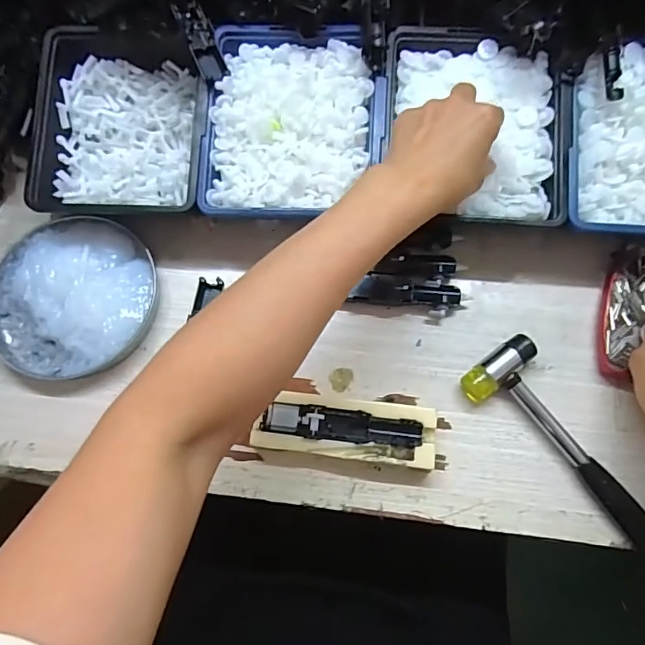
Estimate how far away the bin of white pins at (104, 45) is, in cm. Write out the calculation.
Endpoints: (96, 27), (96, 215)
True size ≈ 16.3 cm
Size in pixels = 215 - 27 = 188 px
Focal length ≈ 460 px
Depth = focal length · true size / size in pixels = 460 · 16.3 / 188 = 39.9 cm
